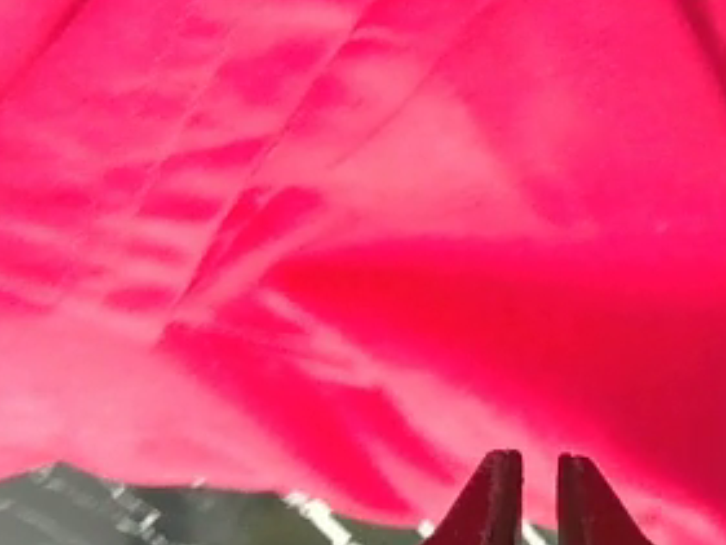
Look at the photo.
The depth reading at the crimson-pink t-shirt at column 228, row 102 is 0.164 metres.
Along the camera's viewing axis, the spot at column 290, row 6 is 0.149 metres out.
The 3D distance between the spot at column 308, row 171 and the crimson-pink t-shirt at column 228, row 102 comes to 0.026 metres.
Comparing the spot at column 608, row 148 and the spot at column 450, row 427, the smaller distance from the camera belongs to the spot at column 608, row 148.
